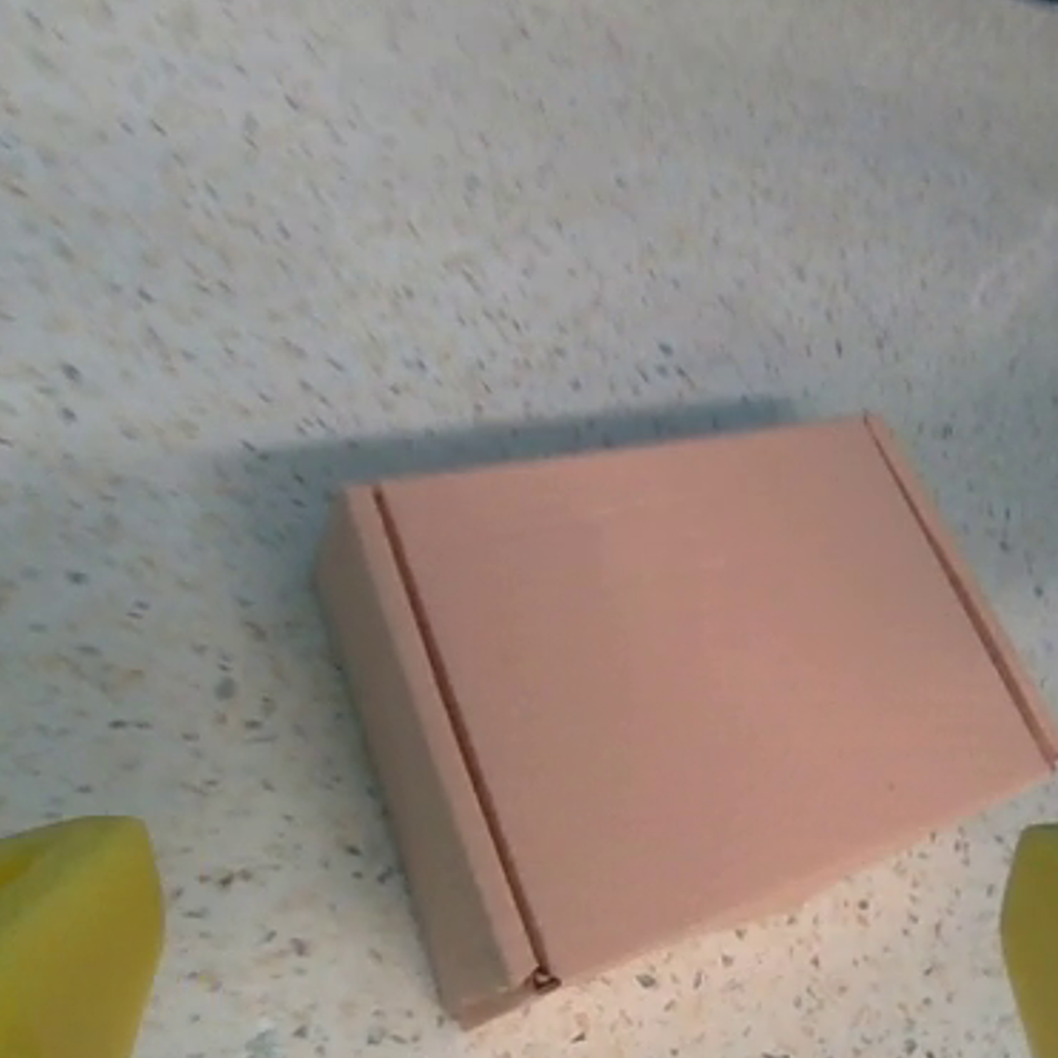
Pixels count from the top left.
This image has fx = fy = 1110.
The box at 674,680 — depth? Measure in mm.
The box at 674,680 has a depth from the camera of 230 millimeters.
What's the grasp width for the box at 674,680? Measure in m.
The real width of the box at 674,680 is roughly 0.10 meters.
